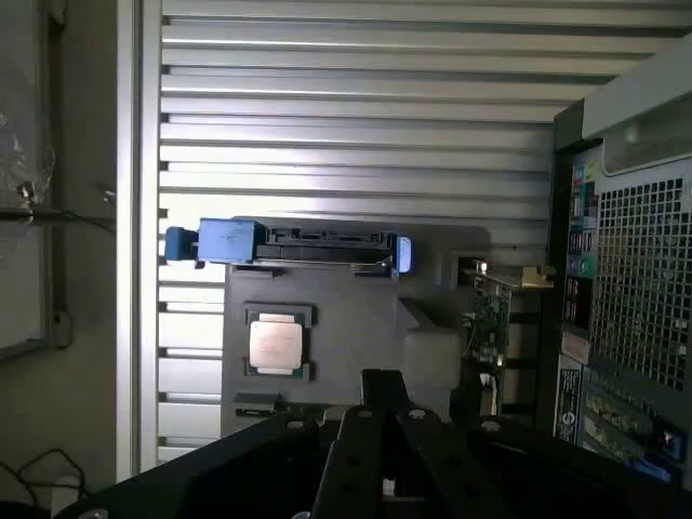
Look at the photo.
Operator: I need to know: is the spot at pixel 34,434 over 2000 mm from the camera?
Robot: no
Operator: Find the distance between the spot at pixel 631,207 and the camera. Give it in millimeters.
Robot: ~258 mm
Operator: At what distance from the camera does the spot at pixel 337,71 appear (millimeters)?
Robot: ~351 mm
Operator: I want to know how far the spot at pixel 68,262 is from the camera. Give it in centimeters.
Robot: ~119.0 cm
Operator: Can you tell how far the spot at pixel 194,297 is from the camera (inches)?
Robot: ~14.3 in
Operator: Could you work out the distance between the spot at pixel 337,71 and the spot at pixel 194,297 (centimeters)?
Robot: ~22.5 cm
